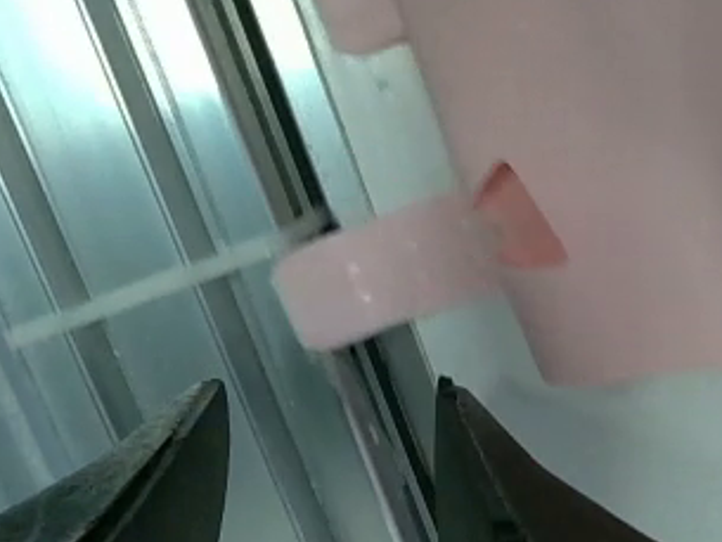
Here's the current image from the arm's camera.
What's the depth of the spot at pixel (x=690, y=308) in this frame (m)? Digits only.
0.137
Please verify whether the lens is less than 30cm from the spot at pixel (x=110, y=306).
Yes
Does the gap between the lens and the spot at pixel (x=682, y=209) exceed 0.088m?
Yes
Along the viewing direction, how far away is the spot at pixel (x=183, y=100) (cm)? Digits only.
16.1
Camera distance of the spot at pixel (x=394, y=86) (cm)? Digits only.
15.4
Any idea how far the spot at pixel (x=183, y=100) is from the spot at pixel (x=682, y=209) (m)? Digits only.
0.084
